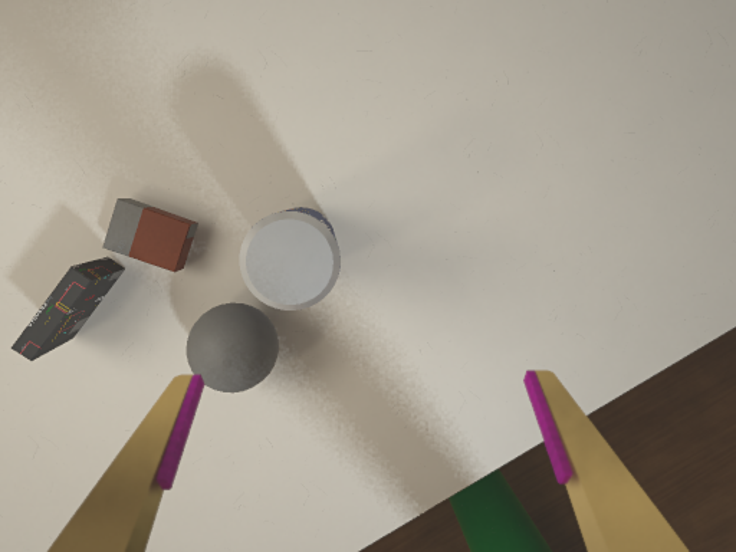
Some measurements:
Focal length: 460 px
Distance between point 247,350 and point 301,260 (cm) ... 11 centimetres
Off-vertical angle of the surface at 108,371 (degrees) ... 90°
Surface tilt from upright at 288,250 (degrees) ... 90°
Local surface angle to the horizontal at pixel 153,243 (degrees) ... 0°
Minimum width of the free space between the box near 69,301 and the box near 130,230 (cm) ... 1 centimetre
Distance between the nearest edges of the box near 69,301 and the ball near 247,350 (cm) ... 7 centimetres
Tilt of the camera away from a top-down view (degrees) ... 11°
